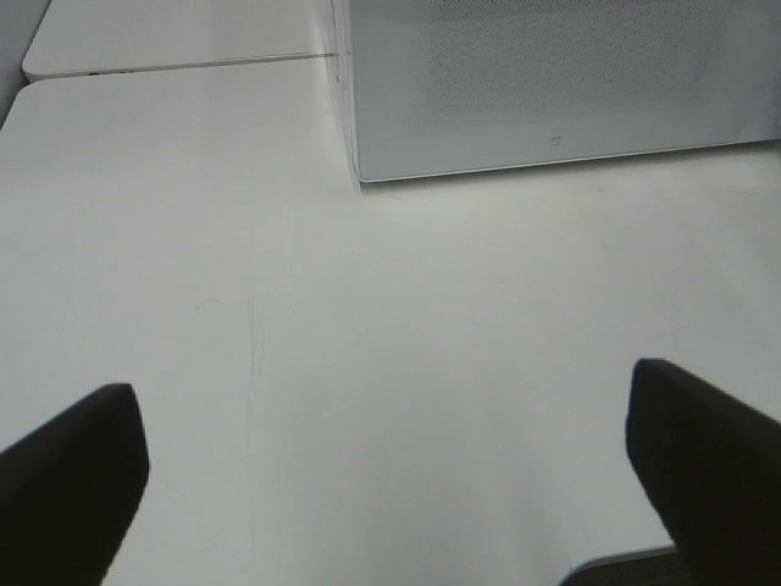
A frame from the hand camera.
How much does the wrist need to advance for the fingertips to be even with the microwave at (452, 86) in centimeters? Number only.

37.2

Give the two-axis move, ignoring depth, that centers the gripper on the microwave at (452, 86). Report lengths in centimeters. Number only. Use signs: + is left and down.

[-5.4, -3.8]

